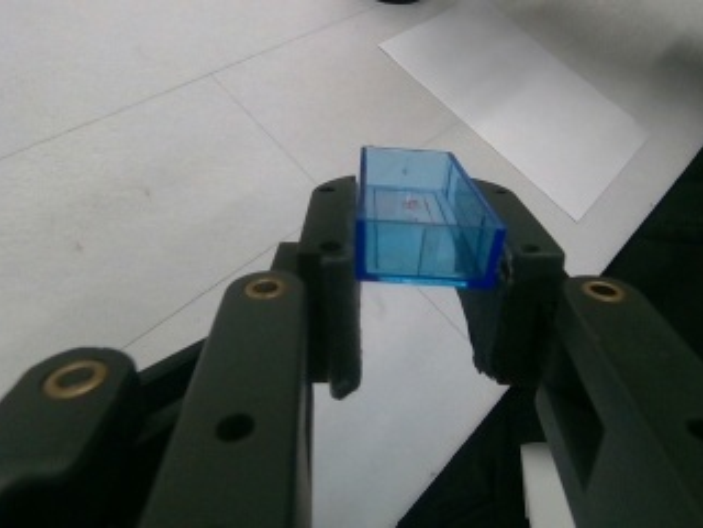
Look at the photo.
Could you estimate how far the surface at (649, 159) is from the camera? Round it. Looking through the camera, the surface at (649, 159) is about 28 centimetres away.
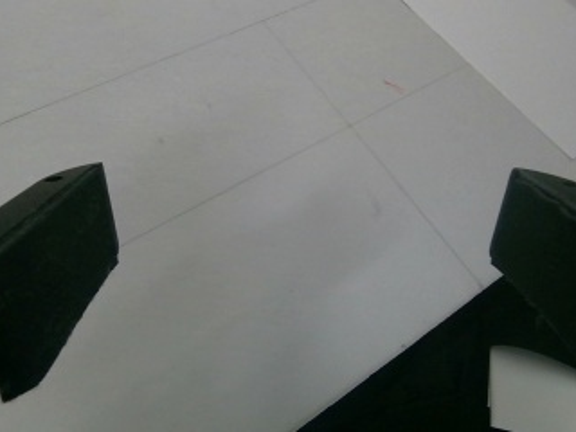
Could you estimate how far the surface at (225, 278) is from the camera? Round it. Looking through the camera, the surface at (225, 278) is about 18 centimetres away.
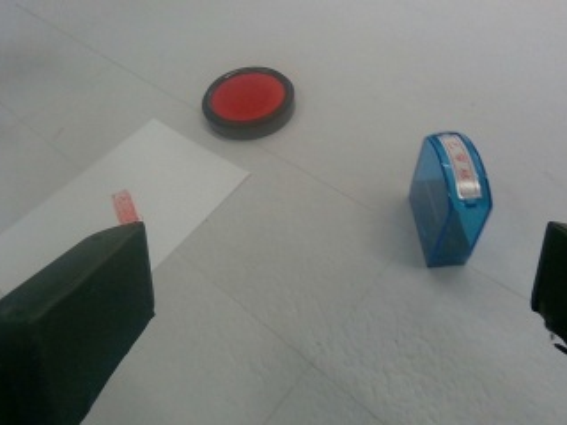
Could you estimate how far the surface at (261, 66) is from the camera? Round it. Looking through the camera, the surface at (261, 66) is about 33 centimetres away.
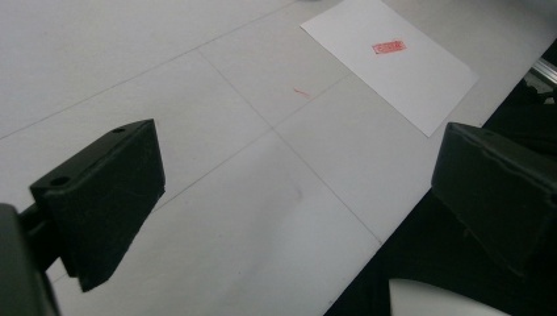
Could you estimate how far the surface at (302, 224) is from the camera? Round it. Looking through the camera, the surface at (302, 224) is about 18 centimetres away.
